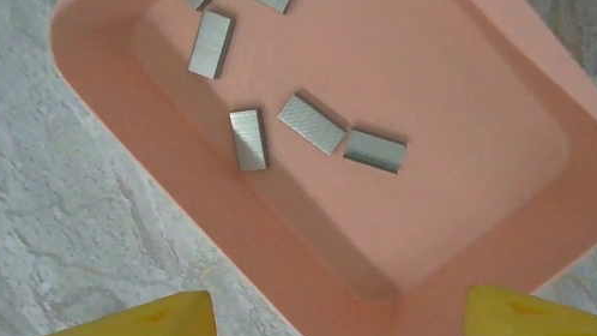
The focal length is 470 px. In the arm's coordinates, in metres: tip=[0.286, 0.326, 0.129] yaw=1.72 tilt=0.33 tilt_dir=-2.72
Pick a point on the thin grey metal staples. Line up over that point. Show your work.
Thin grey metal staples: at (311, 124)
Spot straight below the gripper: (359, 184)
Offset right in the picture ≈ -0.020 m
Offset up in the picture ≈ 0.026 m
Picture right, in the arm's axes = (cos(yaw), sin(yaw)) = (cos(1.72), sin(1.72)) = (-0.149, 0.989)
Picture up, in the arm's axes = (-sin(yaw), cos(yaw)) = (-0.989, -0.149)
Move = offset right × picture right + offset up × picture up = -0.020 × (-0.149, 0.989) + 0.026 × (-0.989, -0.149) = (-0.023, -0.024) m
Target = tip + move = (0.286, 0.326) + (-0.023, -0.024) = (0.263, 0.302) m
Distance to move = √((-0.023)² + (-0.024)²) = 0.033 m
Lined up before moving (within 0.02 m)? 0.033 ≥ 0.02, so no
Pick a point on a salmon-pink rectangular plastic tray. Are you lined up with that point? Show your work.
Salmon-pink rectangular plastic tray: at (452, 120)
Spot straight below the gripper: (359, 184)
Offset right in the picture ≈ 0.037 m
Offset up in the picture ≈ 0.027 m
Picture right, in the arm's axes = (cos(yaw), sin(yaw)) = (cos(1.72), sin(1.72)) = (-0.149, 0.989)
Picture up, in the arm's axes = (-sin(yaw), cos(yaw)) = (-0.989, -0.149)
Move = offset right × picture right + offset up × picture up = 0.037 × (-0.149, 0.989) + 0.027 × (-0.989, -0.149) = (-0.032, 0.033) m
Target = tip + move = (0.286, 0.326) + (-0.032, 0.033) = (0.254, 0.359) m
Distance to move = √((-0.032)² + 0.033²) = 0.046 m
Lined up (within 0.02 m)? 0.046 ≥ 0.02, so no
